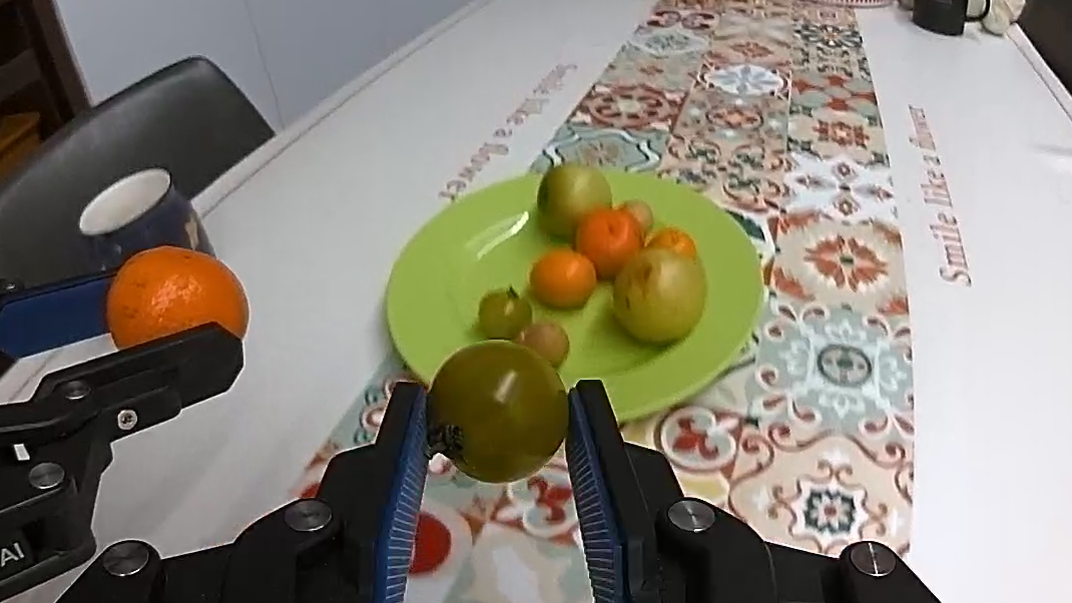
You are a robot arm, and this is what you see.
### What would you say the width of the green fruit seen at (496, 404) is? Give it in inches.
1.0 inches

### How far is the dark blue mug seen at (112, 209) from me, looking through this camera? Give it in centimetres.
39.0 centimetres

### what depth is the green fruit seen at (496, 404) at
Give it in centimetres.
10.4 centimetres

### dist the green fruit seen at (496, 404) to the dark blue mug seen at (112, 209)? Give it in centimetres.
40.4 centimetres

